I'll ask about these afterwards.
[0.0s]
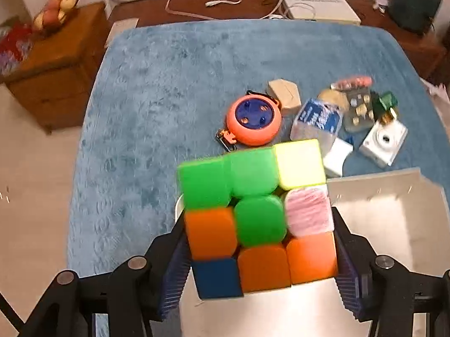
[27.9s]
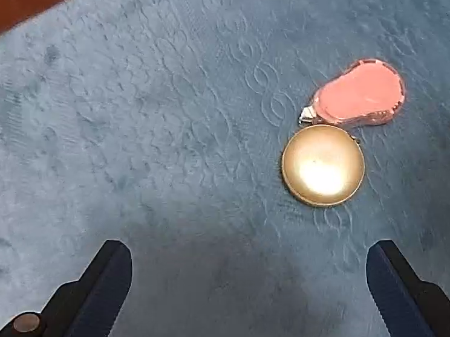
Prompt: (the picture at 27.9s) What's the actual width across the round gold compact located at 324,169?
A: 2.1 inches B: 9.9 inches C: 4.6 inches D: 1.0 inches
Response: A

